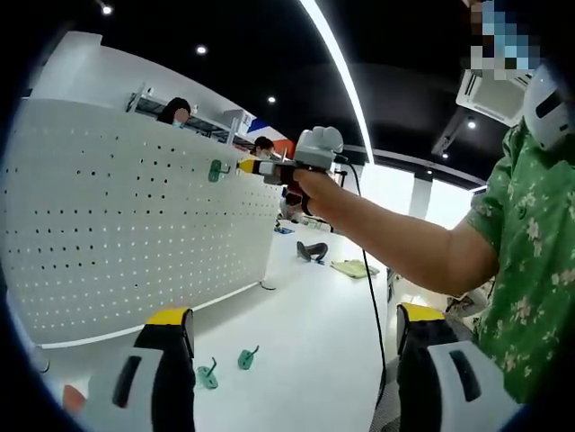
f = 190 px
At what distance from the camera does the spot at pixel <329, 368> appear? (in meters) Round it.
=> Close to 0.28 meters.
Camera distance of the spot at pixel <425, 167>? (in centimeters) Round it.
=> Roughly 455 centimeters from the viewpoint.
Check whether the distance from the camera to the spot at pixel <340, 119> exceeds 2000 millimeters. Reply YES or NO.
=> YES
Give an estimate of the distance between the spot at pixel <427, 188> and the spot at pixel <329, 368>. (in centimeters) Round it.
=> The distance is about 597 centimeters.
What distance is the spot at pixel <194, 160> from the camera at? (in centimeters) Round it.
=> Roughly 29 centimeters.
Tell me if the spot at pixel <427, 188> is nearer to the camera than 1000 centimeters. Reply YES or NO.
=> YES
